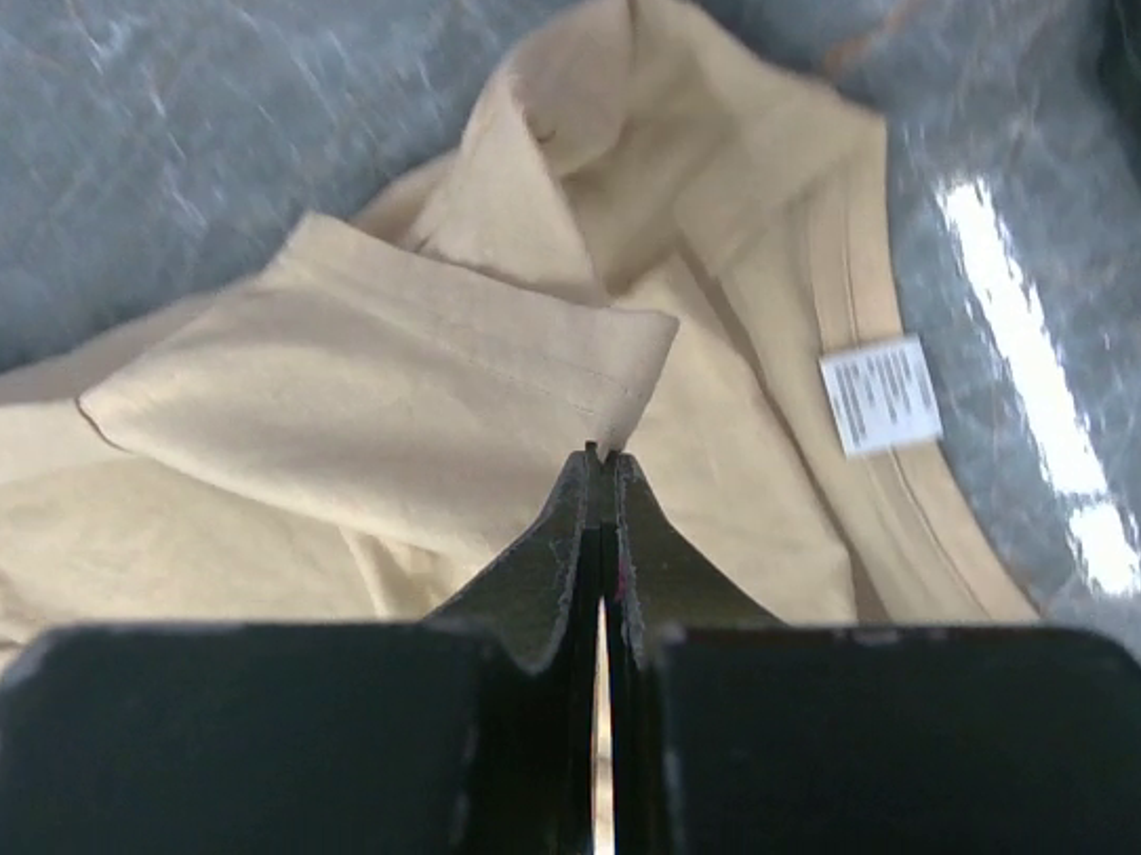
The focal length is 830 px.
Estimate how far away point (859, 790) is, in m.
0.029
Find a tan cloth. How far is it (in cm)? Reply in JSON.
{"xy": [592, 203], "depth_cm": 25.4}
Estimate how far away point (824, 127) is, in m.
0.234
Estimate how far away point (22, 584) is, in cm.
40.1
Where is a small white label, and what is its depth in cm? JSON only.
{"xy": [878, 386], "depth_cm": 24.7}
